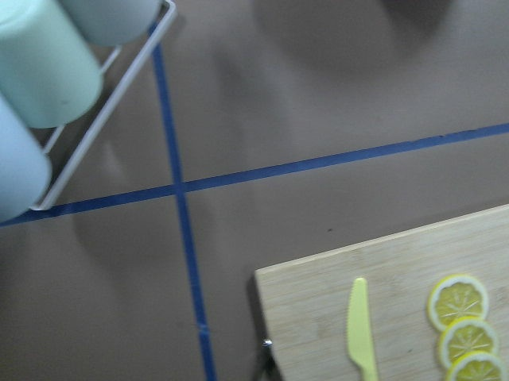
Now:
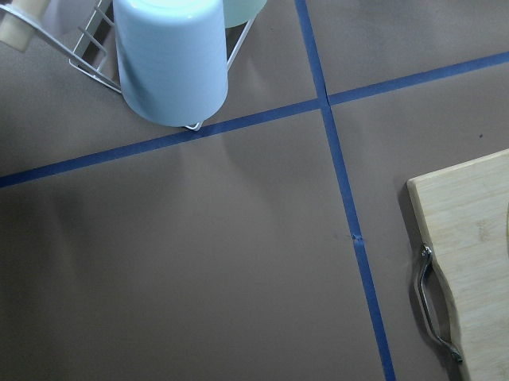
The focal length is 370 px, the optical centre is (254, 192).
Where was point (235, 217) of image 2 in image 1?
[78, 299]
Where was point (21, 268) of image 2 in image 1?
out of view
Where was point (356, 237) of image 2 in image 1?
[201, 326]
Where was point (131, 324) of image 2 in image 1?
out of view
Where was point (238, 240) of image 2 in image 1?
[79, 322]
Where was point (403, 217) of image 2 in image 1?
[250, 308]
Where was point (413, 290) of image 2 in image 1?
out of view
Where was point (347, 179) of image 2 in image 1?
[197, 266]
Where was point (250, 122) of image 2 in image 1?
[103, 203]
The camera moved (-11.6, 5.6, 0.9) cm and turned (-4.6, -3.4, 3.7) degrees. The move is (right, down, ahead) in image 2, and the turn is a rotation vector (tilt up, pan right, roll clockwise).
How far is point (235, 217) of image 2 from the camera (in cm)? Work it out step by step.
Same point in image 1: (78, 299)
Lens distortion: small
Without the rotation = (78, 299) rotated by (4.6, 3.4, -3.7) degrees = (113, 275)
Parallax in x = 113 − 235 = -122 px
Pixels from centre = 113 − 254 = -141 px
Depth = (focal length × move right − pixels from centre × move ahead) / parallax = (370 × (-11.6) − (-141) × 0.9) / (-122) = (-4292 − (-126.9)) / (-122) = -4165.1 / (-122) = 34.1 cm
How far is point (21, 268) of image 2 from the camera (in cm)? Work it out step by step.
Same point in image 1: out of view, so can't triangulate
Depth ≈ 33.6 cm
